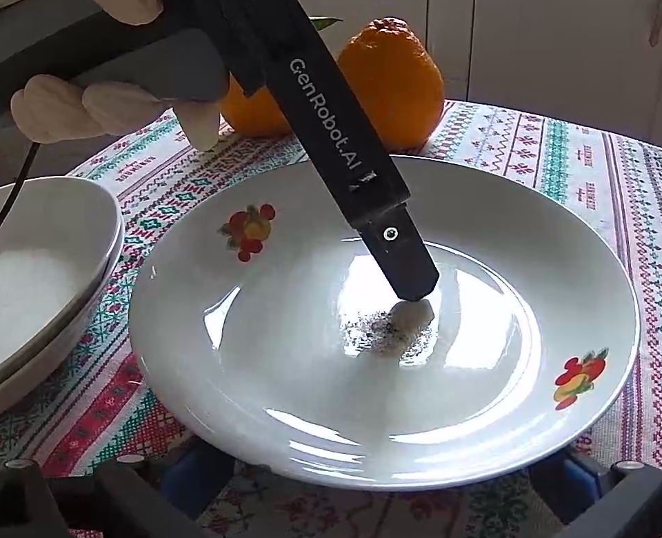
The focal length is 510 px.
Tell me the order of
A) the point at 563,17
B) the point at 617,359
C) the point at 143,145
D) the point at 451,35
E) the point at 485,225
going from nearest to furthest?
the point at 617,359 < the point at 485,225 < the point at 143,145 < the point at 563,17 < the point at 451,35

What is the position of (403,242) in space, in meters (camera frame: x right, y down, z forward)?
(0.024, -0.009, 0.169)

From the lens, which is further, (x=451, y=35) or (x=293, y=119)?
(x=451, y=35)

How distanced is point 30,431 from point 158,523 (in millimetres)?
145

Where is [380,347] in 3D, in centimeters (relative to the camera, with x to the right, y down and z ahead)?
(1.7, 2.6, 17.1)

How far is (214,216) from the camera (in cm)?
19.8

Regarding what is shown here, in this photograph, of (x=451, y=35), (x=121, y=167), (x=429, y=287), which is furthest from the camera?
(x=451, y=35)

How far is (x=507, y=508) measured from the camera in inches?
5.63

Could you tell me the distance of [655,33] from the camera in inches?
29.00

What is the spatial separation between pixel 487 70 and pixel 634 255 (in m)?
0.771

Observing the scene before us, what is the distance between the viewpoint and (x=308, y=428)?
149 millimetres

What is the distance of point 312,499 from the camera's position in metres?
0.151

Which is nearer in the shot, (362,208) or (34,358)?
(362,208)

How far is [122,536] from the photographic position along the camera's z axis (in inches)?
2.87

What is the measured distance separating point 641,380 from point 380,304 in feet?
0.372

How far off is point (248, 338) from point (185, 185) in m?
0.188

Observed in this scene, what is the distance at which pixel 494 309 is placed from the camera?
180mm

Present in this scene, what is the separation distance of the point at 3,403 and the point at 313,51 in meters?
0.161

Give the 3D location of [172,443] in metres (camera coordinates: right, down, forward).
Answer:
(-0.058, 0.061, 0.171)

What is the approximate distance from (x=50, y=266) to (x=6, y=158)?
64.18 inches

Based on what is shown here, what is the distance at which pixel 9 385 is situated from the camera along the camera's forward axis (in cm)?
15.3

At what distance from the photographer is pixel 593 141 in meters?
0.380

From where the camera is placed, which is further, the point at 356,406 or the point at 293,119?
the point at 356,406
